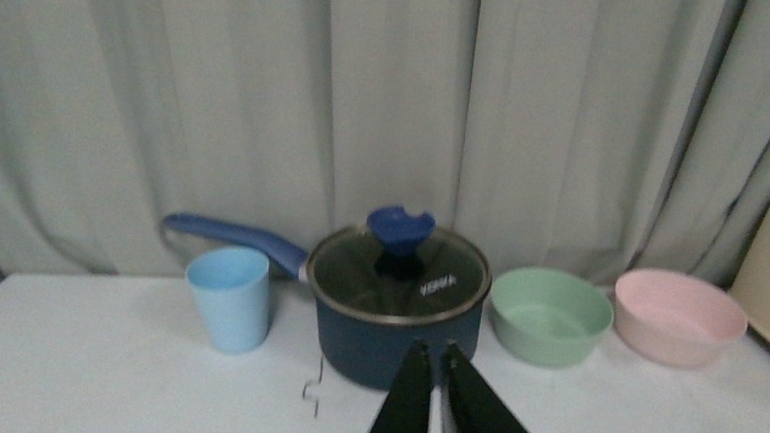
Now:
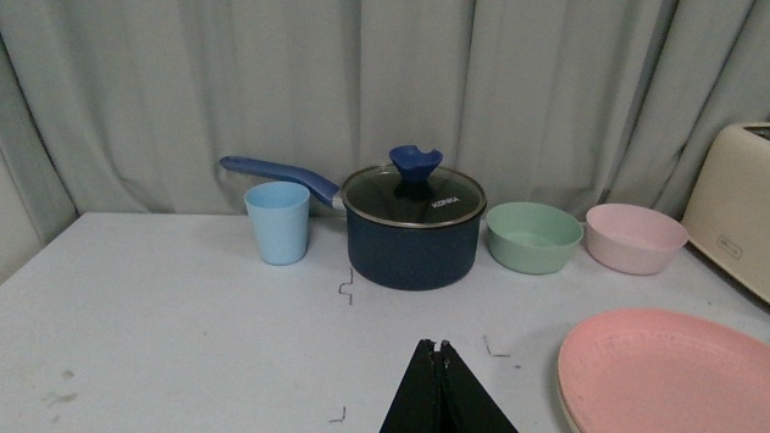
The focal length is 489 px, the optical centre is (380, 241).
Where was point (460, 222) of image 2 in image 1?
[457, 314]
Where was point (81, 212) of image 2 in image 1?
[5, 274]
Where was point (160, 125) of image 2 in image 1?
[88, 177]
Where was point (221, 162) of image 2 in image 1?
[166, 221]
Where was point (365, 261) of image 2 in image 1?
[337, 355]
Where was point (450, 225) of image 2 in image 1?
[444, 319]
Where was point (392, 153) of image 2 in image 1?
[371, 218]
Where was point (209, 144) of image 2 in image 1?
[150, 198]
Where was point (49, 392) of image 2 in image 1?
out of view
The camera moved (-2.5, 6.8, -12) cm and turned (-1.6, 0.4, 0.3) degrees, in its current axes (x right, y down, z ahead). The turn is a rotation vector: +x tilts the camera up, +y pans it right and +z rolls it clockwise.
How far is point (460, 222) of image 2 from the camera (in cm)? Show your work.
In image 1: (457, 314)
Lens distortion: small
Without the rotation = (457, 314) rotated by (1.6, -0.4, -0.3) degrees = (454, 300)
Parallax in y = 300 - 222 = 78 px
Pixels from centre = 300 - 241 = 59 px
Depth = (focal length * move down - pixels from centre * move ahead) / parallax = (489 * 6.8 - 59 * (-12)) / 78 = (3325.2 - (-708)) / 78 = 4033.2 / 78 = 51.7 cm
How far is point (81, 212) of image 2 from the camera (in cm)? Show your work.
In image 1: (5, 274)
Lens distortion: small
Without the rotation = (5, 274) rotated by (1.6, -0.4, -0.3) degrees = (0, 262)
Parallax in x = 0 - 81 = -81 px
Pixels from centre = 0 - 380 = -380 px
Depth = (focal length * move right - pixels from centre * move ahead) / parallax = (489 * (-2.5) - (-380) * (-12)) / (-81) = (-1222.5 - 4560) / (-81) = -5782.5 / (-81) = 71.4 cm
